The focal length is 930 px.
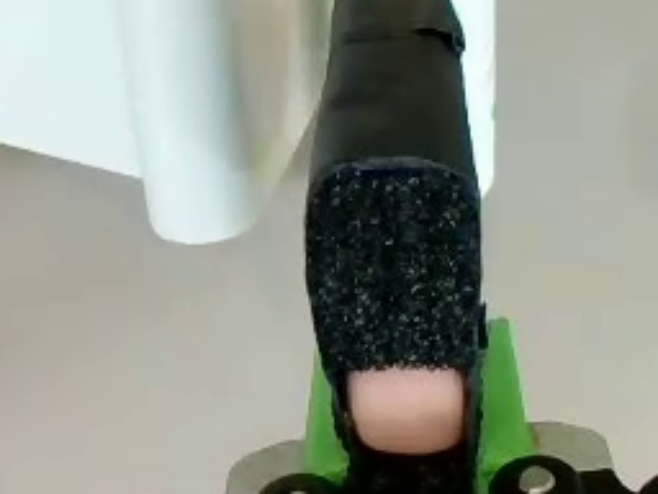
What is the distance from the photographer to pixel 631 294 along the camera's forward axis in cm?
40.1

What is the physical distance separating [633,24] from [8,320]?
0.248 m

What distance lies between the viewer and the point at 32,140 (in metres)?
0.237

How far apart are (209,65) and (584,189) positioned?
0.723 feet

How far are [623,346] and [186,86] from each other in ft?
0.975

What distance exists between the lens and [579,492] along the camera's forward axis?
0.351 feet

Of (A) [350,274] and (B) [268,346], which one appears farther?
(B) [268,346]

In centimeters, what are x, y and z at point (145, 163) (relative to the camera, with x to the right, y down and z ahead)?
(-3.9, -1.7, 19.2)

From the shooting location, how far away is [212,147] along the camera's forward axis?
18.8 centimetres

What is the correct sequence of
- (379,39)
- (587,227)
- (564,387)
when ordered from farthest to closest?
(564,387) → (587,227) → (379,39)

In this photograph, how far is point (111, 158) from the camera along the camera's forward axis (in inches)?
8.73

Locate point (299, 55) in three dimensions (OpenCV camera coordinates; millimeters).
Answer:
(-7, -44, 211)

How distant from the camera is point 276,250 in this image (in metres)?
0.318

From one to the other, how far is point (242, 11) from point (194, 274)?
14.3cm

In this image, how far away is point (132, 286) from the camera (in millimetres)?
303

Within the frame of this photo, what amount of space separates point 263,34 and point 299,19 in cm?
1.8

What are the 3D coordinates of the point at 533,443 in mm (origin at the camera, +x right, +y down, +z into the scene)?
(27, 27, 120)

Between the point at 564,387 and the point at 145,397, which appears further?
the point at 564,387

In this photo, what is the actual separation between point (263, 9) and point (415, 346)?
108 mm

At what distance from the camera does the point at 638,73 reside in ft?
1.124

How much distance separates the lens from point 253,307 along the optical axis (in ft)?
1.066

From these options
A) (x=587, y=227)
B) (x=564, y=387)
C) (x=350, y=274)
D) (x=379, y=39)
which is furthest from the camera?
(x=564, y=387)

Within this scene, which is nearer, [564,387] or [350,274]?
[350,274]
